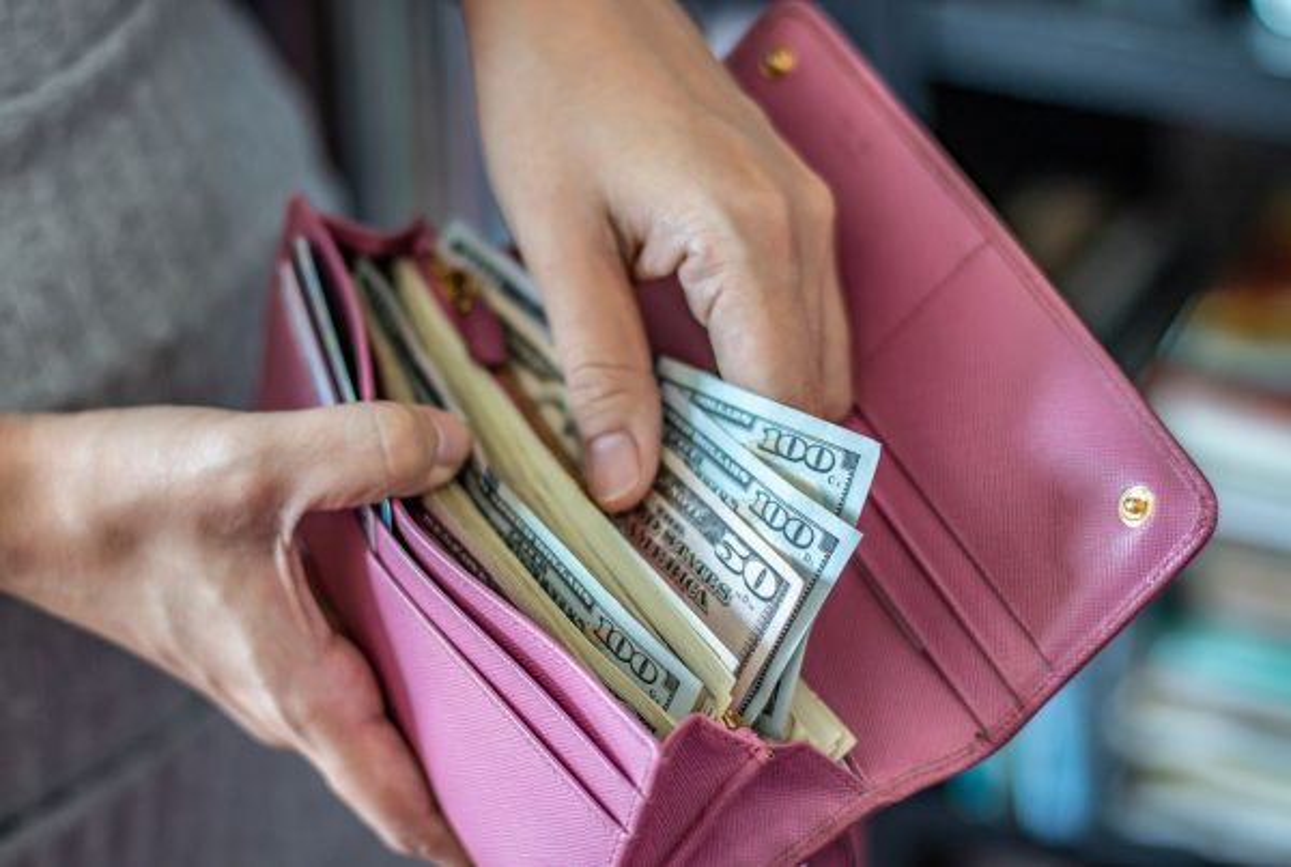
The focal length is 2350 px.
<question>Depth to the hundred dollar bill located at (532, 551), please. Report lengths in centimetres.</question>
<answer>About 60.1 centimetres from the camera.</answer>
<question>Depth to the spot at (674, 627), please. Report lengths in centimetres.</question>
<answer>About 58.0 centimetres from the camera.</answer>
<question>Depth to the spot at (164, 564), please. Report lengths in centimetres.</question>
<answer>About 62.1 centimetres from the camera.</answer>
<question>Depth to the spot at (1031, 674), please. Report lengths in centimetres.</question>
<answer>About 59.1 centimetres from the camera.</answer>
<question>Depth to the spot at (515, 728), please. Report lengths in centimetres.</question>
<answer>About 56.6 centimetres from the camera.</answer>
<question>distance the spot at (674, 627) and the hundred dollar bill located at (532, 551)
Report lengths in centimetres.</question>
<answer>Around 4.5 centimetres, point to point.</answer>
